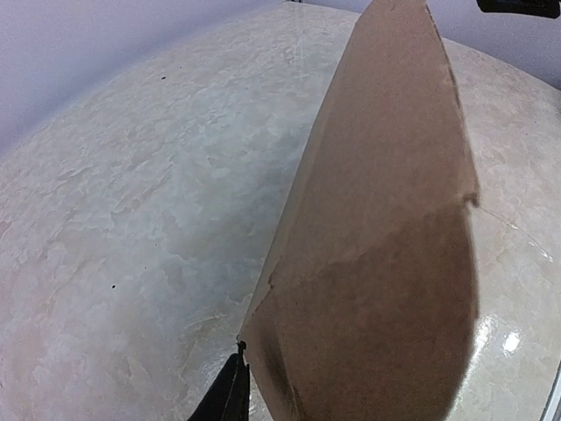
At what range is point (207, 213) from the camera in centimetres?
25.7

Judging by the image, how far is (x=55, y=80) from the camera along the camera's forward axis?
1.348 ft

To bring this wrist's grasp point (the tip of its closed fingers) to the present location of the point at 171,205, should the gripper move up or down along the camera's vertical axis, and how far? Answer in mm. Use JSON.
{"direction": "up", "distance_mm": 56}

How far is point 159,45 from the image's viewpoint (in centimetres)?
54.1

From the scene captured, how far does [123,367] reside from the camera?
0.177 m

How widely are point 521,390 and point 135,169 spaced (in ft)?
1.287

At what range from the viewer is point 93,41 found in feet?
1.408

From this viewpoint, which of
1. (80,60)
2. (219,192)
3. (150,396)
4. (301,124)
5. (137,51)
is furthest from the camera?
(137,51)

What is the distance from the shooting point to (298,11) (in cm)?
60.5

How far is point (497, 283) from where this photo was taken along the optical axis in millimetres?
193

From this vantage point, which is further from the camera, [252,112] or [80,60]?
[80,60]

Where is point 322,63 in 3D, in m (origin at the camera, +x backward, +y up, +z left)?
(-0.417, 0.216, -0.060)

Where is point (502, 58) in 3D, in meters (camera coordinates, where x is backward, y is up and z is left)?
(-0.464, 0.311, -0.451)

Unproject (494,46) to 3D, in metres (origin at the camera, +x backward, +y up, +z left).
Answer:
(-0.467, 0.339, -0.439)

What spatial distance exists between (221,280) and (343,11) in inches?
25.87

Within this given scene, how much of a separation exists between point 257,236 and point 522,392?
23.3 cm

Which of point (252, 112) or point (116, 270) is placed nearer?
point (116, 270)

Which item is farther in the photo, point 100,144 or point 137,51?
point 137,51

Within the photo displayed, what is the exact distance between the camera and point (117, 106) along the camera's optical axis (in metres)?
0.395

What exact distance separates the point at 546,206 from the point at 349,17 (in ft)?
1.770

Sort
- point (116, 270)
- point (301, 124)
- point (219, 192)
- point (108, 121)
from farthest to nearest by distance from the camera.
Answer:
point (108, 121) > point (301, 124) > point (219, 192) > point (116, 270)

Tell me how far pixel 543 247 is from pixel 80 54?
70.5 centimetres

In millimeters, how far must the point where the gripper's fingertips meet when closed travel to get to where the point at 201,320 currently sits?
121

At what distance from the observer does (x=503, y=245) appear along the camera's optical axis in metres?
0.212

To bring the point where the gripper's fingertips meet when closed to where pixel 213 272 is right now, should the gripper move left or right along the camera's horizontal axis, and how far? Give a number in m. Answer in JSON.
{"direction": "left", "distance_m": 0.051}

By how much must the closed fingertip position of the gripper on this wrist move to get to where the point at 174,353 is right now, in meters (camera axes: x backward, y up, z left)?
(-0.090, -0.044, 0.073)

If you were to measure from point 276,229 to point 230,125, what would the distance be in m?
0.150
